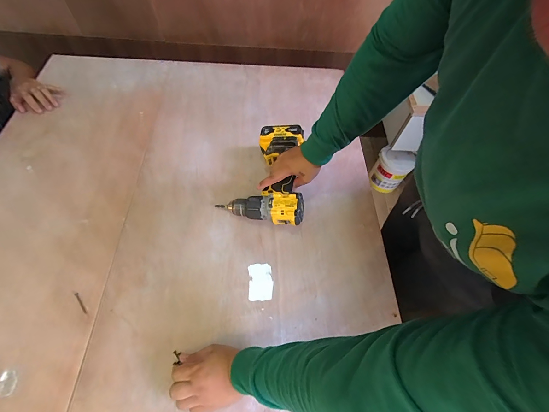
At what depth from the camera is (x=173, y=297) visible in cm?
53.3

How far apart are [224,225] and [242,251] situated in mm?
80

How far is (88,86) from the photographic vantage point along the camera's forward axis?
0.80 meters

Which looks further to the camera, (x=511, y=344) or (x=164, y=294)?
(x=164, y=294)

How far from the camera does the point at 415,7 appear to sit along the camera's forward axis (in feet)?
0.99

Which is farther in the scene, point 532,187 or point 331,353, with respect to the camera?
point 331,353

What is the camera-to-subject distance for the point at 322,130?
0.52 meters

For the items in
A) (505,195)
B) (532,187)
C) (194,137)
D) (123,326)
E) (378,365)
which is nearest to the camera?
(532,187)

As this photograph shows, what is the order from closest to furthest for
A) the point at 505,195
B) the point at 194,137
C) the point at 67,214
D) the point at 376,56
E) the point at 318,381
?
the point at 505,195
the point at 318,381
the point at 376,56
the point at 67,214
the point at 194,137

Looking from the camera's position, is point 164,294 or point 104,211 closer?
point 164,294

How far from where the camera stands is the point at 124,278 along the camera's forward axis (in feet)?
1.79

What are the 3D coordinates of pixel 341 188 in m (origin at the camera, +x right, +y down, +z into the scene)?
(0.173, -0.045, 0.682)

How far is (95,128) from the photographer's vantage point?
0.74m

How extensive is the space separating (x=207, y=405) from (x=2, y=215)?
0.61m

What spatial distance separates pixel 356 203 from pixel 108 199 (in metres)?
0.61

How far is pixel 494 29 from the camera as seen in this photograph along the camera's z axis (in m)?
0.19

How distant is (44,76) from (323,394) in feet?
3.62

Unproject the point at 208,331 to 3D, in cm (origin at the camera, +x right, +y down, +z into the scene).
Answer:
(-12.6, 23.9, 50.0)

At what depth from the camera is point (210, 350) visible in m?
0.45

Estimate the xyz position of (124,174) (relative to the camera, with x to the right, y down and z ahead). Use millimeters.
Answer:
(-387, -81, 674)

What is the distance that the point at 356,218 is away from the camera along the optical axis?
63.7 centimetres

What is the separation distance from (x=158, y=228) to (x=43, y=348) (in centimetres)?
28.8

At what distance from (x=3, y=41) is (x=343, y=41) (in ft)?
4.70
